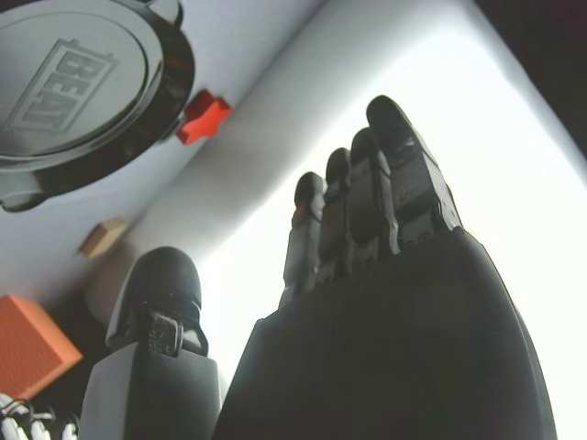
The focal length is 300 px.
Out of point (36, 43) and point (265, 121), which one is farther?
point (265, 121)

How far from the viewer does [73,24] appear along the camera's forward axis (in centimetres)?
14.5

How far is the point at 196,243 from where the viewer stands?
436 millimetres

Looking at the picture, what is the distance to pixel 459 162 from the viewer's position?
33.6 cm

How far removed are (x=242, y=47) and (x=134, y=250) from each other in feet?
1.116

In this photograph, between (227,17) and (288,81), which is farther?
(288,81)

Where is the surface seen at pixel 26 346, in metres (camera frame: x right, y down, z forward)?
(-0.326, 0.128, 0.333)

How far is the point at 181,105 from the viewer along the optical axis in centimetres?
23.6

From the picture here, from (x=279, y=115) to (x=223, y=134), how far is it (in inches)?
2.98

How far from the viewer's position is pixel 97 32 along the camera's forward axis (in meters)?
0.158

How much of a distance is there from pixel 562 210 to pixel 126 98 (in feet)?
1.405

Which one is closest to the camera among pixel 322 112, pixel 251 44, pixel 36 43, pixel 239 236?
pixel 36 43

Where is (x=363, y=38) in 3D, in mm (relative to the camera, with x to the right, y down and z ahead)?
(50, -198, 303)

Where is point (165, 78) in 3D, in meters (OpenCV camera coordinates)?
(-0.107, -0.112, 0.216)

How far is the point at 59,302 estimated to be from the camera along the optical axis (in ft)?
1.551

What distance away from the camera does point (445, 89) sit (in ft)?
1.019

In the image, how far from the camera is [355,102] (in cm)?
33.0

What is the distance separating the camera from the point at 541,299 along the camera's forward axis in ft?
1.199

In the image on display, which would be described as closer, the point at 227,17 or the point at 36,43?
the point at 36,43

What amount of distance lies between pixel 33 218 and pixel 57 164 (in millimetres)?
82

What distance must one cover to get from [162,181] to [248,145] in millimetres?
117

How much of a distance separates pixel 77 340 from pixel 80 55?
1.627ft

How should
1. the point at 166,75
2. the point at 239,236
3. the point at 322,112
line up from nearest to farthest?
the point at 166,75 → the point at 322,112 → the point at 239,236
